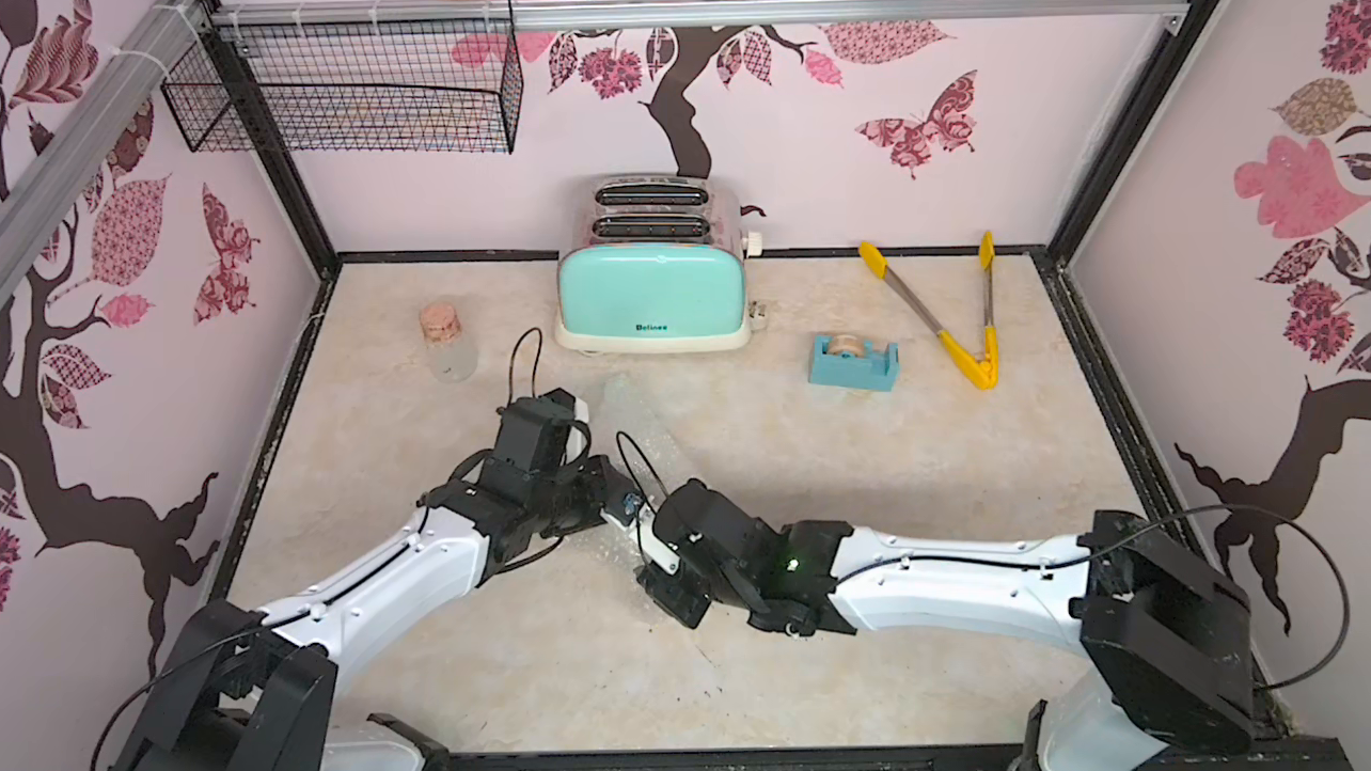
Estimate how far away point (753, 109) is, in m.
1.09
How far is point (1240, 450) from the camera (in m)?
0.85
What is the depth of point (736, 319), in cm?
106.9
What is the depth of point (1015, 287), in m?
1.20
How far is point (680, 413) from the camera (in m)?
1.04
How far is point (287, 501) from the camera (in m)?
0.97
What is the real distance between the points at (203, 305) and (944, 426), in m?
0.96
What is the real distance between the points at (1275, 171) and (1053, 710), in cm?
63.6
